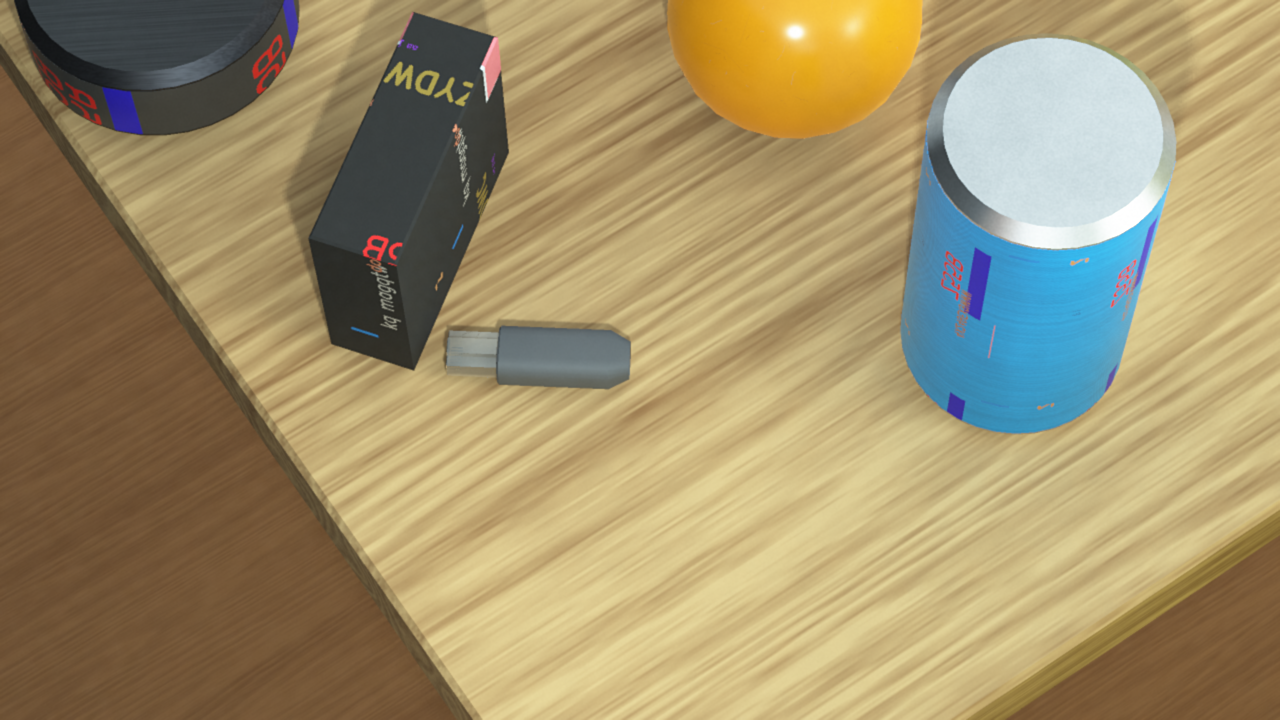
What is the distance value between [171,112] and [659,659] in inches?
8.94

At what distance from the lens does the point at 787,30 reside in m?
0.93

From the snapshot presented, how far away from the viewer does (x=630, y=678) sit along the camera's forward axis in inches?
35.75

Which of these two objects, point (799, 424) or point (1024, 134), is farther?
point (799, 424)

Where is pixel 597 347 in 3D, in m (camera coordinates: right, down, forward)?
(-0.012, -0.004, 0.940)

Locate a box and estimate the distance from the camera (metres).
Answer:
[411,191], 0.902 metres

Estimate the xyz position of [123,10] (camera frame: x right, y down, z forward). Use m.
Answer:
(-0.156, -0.106, 0.969)

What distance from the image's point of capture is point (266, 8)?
97.0cm

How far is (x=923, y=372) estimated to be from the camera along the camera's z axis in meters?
0.93

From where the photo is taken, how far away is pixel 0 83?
1989mm

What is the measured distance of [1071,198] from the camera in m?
0.84

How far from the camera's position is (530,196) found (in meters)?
0.98

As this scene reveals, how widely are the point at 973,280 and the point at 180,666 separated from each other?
1033mm

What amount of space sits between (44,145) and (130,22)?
1025 mm

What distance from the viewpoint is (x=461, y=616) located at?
917 mm

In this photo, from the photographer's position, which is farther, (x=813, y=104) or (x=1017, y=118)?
(x=813, y=104)

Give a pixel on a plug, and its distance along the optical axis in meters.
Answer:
(541, 356), 0.939 meters

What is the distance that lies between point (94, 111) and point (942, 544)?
290 millimetres

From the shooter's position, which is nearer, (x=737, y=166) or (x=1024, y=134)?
(x=1024, y=134)
